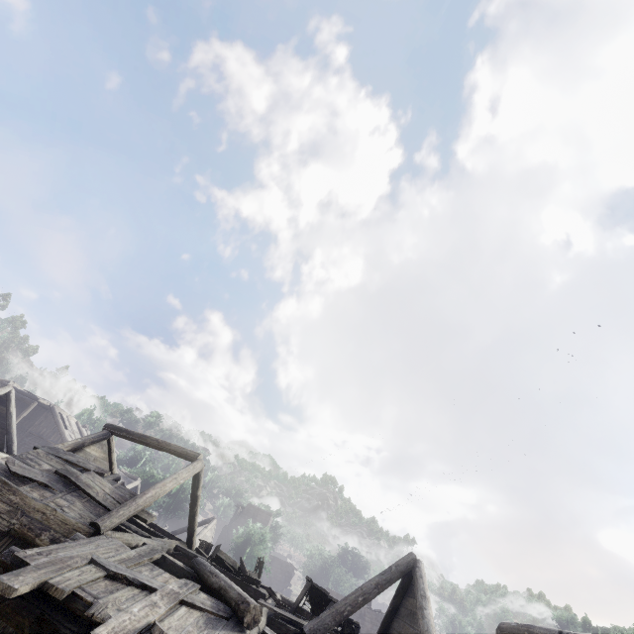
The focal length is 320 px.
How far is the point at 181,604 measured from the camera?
6.83 m

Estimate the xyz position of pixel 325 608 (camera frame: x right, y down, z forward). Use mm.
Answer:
(309, 10699, 11625)

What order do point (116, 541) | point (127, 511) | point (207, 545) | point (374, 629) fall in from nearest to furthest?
1. point (116, 541)
2. point (127, 511)
3. point (207, 545)
4. point (374, 629)

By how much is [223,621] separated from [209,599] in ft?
2.72

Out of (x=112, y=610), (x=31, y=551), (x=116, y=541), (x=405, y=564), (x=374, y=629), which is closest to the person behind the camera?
(x=112, y=610)

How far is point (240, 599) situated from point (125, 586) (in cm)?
253

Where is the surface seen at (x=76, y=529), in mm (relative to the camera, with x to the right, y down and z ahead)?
(-6382, 5645, 8422)

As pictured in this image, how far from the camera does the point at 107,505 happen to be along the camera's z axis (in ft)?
31.6

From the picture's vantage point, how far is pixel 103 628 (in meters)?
5.09

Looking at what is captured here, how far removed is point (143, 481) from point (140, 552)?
38018 mm

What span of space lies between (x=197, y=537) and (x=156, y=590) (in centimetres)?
2605

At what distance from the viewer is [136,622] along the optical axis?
5.55m

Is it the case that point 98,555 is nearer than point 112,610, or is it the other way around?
point 112,610

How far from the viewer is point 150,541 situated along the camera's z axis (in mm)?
10953

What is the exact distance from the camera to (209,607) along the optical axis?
7.08 meters

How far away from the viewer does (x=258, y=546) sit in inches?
1512

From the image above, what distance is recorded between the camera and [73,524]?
8500mm

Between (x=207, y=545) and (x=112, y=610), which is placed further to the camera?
(x=207, y=545)

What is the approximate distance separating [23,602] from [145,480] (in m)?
39.9

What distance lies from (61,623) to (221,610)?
3.09 meters

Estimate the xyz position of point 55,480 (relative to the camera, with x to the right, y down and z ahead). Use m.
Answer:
(-8.14, 5.12, 9.89)

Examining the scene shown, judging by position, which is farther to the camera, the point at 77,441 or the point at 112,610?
the point at 77,441

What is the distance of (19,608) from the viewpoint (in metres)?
5.76
